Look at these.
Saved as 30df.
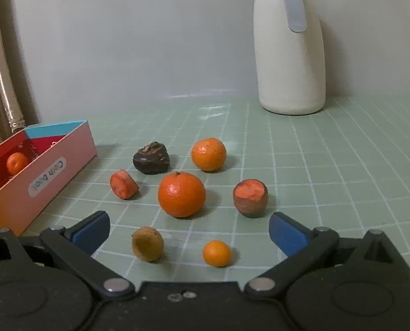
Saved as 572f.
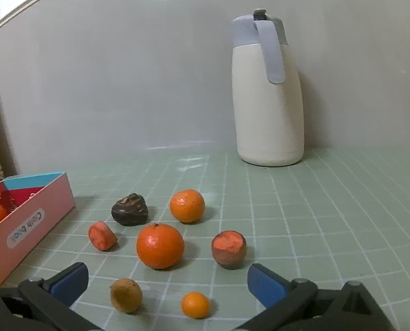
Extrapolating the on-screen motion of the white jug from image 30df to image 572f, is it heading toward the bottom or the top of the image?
the bottom

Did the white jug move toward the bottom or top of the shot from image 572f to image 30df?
top

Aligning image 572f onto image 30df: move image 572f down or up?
up

